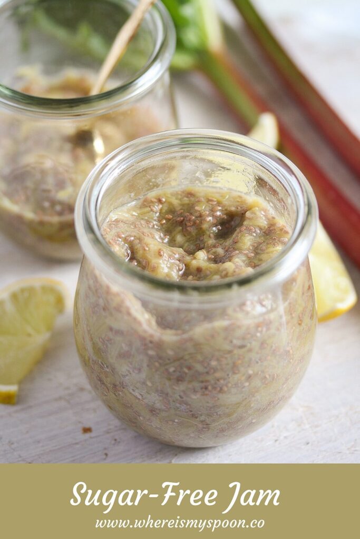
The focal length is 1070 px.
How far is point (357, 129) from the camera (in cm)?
42.1
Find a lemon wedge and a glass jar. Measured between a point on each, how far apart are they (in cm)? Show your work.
Lemon wedge: at (321, 249), depth ≈ 37.6 cm
Glass jar: at (188, 321), depth ≈ 28.5 cm
Difference across the image ≈ 5.2 cm
Depth difference = 37.6 - 28.5 = 9.1 cm
Straight-line distance = sqrt(difference across the image^2 + depth difference^2) = sqrt(5.2^2 + 9.1^2) = 10.5 cm
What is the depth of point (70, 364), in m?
0.367
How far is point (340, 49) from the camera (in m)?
0.470
